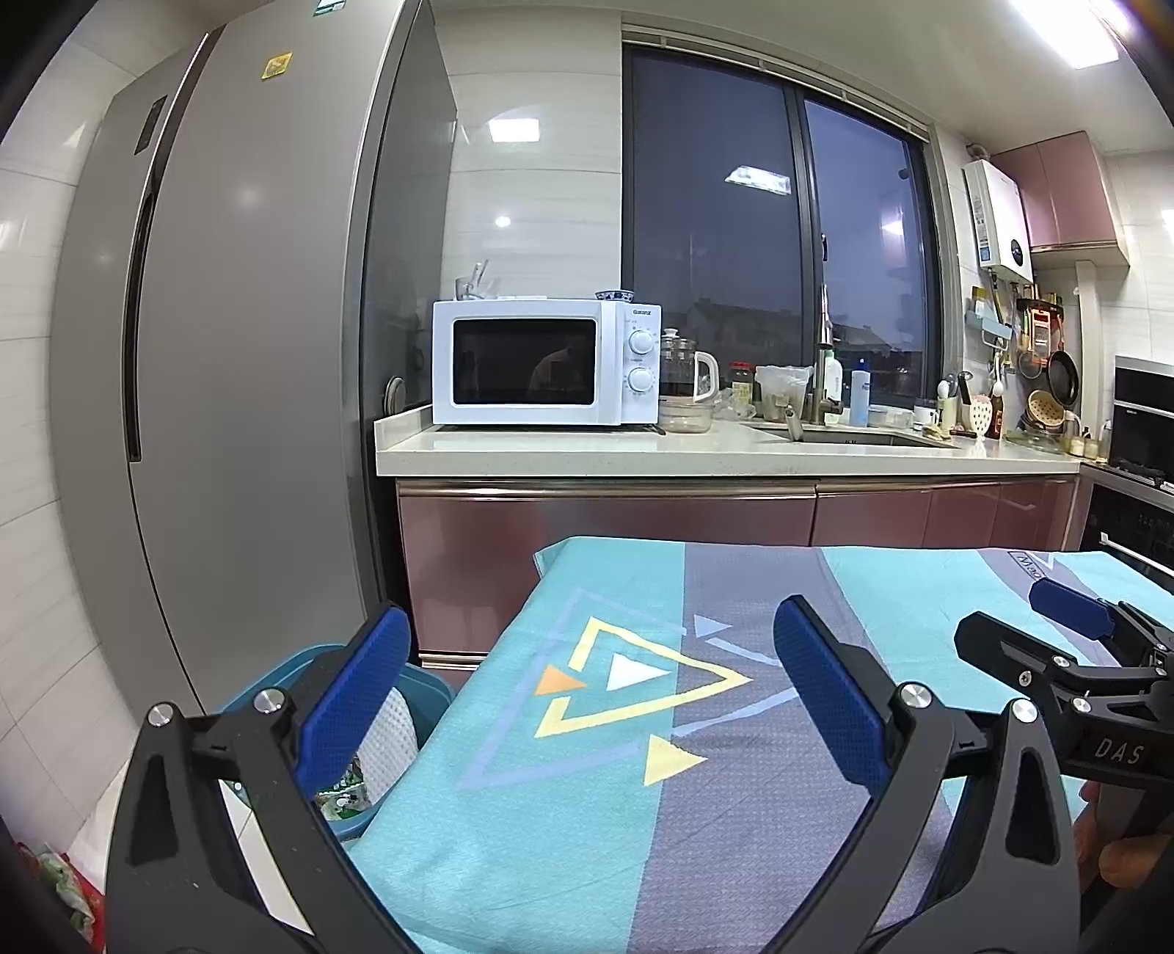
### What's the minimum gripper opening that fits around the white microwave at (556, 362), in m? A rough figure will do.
0.24

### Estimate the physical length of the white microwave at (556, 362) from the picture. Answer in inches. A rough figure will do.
18

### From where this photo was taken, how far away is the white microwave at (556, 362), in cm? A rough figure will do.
85

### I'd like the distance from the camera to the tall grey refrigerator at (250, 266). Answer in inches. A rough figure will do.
19

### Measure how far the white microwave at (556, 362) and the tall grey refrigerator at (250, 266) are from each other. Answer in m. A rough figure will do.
0.58

